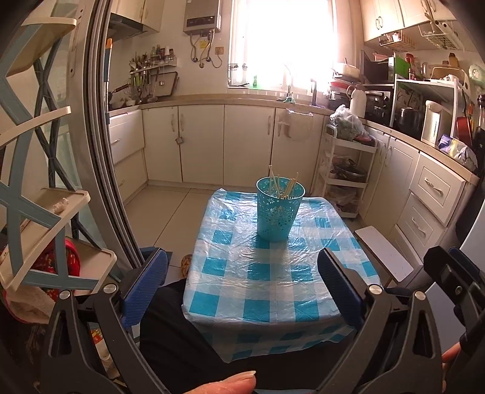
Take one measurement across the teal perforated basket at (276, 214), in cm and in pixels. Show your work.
Real size ~ 10.8 cm
Opposite edges: (257, 207), (296, 214)
Size in the image = sqrt((296 - 257)**2 + (214 - 207)**2) = 40 px
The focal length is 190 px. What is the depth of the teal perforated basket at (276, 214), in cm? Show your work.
Distance from the camera = focal length * real size / size in the image = 190 * 10.8 / 40 = 51.3 cm
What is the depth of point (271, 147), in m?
1.361
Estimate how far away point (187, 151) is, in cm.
144.5
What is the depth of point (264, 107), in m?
1.221
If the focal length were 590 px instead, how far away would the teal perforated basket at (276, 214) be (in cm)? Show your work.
Distance from the camera = focal length * real size / size in the image = 590 * 10.8 / 40 = 159.3 cm
